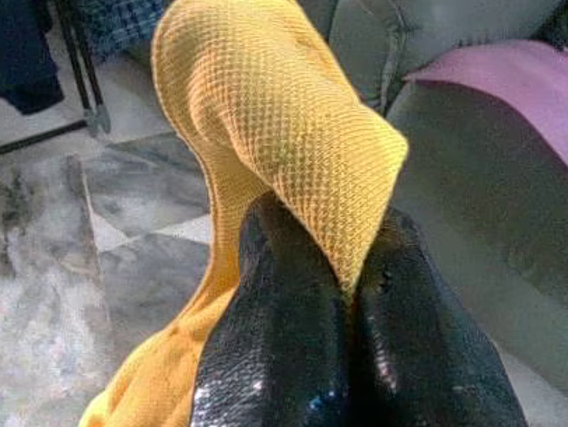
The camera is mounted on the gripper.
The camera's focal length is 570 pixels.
[request] whether the spot at x=73, y=259 is farther from the viewer than the spot at x=557, y=297
Yes or no?
[reply] Yes.
[request] I need the depth offset of the spot at x=34, y=237 relative to the spot at x=462, y=38, please. In millimeters, please.
[reply] The spot at x=34, y=237 sits 152 mm further back.
[request] Give me the range from the camera to the spot at x=9, y=300. In millimeters, please.
[reply] 940 mm, roughly.
[request] Is the spot at x=388, y=310 more in the foreground than the spot at x=2, y=179? Yes or no?
[reply] Yes.
[request] What's the straight distance from the spot at x=388, y=310 over to the spot at x=34, y=237 in millimeters?
[reply] About 1094 mm apart.
[request] I'm wondering how far the spot at x=73, y=259 is from the spot at x=557, y=297. In millimeters, please.
[reply] approx 817 mm
